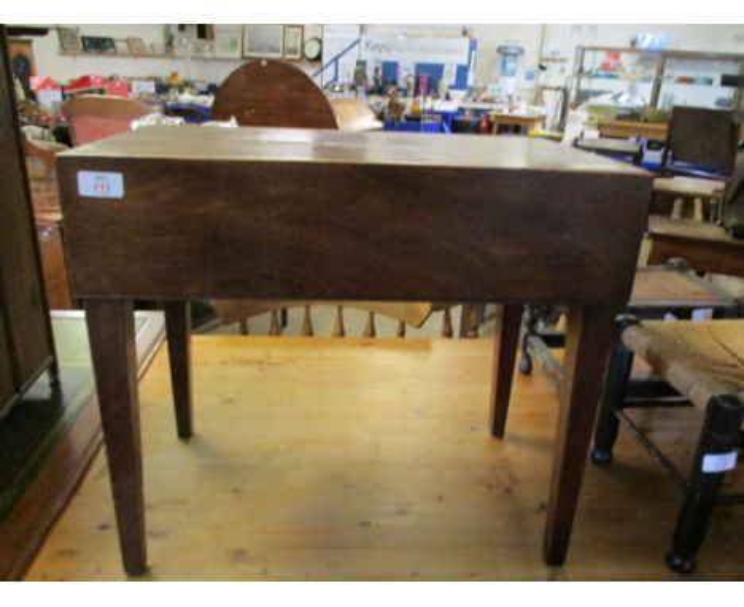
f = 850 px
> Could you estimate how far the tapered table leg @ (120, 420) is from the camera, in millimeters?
~853 millimeters
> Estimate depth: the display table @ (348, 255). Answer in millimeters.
~800 millimeters
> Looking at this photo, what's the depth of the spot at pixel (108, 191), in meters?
~0.775 meters
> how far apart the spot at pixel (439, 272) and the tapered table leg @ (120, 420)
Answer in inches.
~13.9 inches
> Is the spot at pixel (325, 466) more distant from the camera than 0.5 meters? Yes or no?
Yes
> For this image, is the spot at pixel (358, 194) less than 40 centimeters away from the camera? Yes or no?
No
